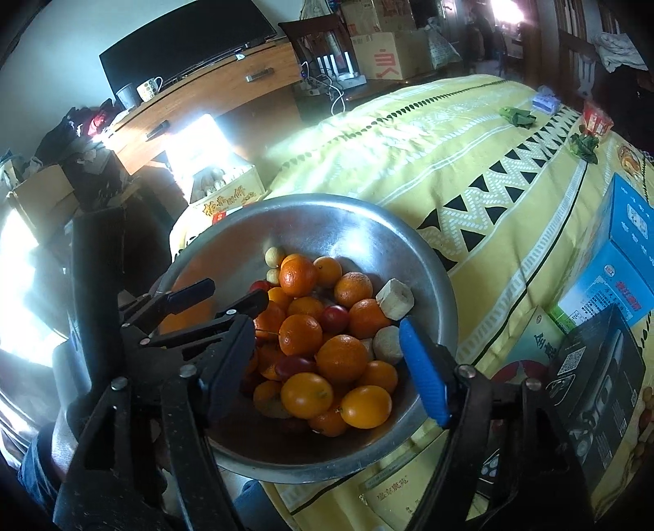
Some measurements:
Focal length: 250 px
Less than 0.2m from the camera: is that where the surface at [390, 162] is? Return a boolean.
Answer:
false
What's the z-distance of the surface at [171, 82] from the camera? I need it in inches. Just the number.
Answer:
28.7
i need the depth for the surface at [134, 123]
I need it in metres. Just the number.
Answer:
0.608
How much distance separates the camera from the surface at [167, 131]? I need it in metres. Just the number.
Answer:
0.696
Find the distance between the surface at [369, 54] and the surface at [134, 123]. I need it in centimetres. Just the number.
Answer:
134.9
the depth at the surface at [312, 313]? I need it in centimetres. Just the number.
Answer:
24.0
